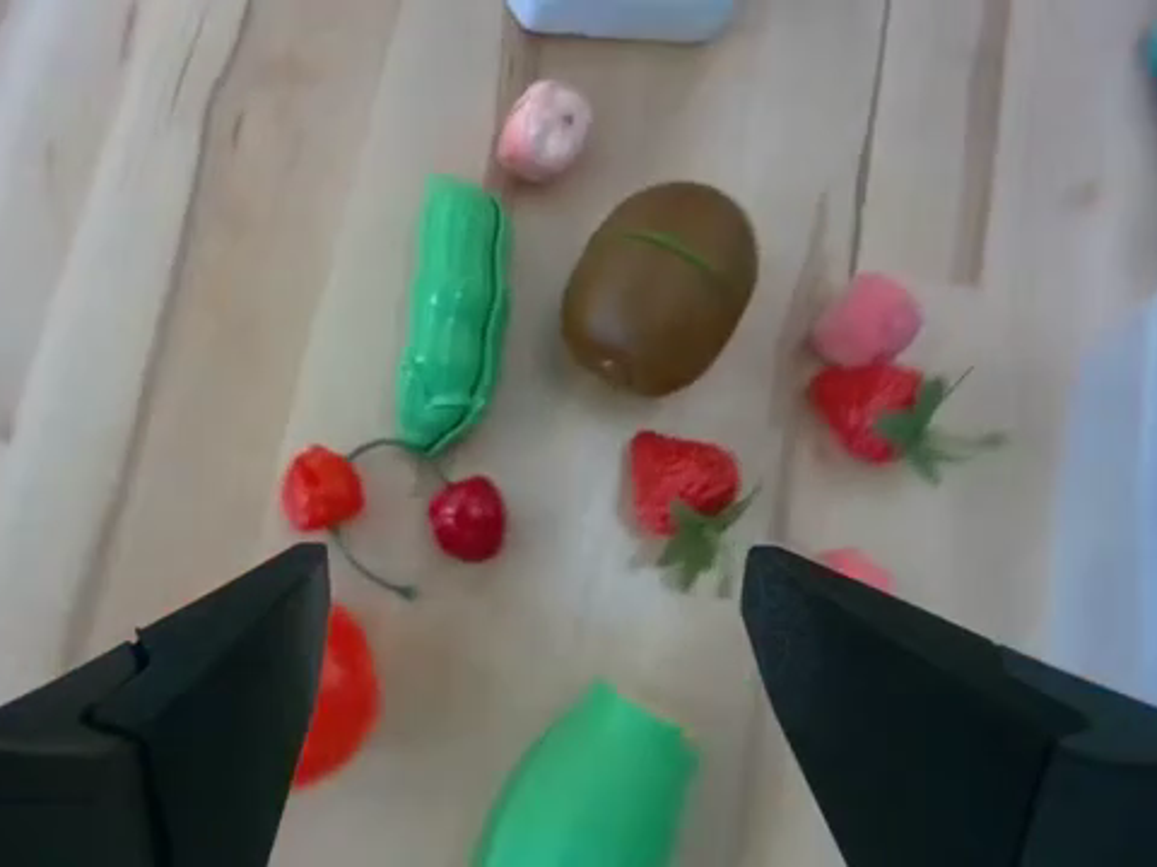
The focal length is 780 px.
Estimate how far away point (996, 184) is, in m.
0.27
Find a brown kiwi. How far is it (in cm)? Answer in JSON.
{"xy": [659, 285], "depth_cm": 22.1}
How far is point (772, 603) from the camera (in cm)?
9.8
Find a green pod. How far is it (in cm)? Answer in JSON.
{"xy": [451, 314], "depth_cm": 23.6}
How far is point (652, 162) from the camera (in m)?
0.27
